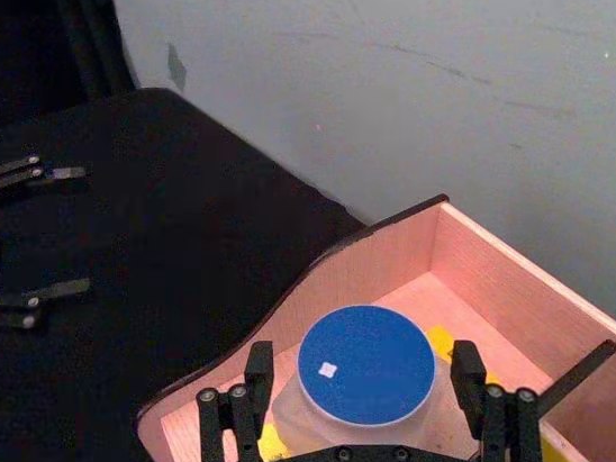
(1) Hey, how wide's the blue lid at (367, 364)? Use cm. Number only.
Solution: 4.4
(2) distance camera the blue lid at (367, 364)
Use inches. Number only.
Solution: 5.7
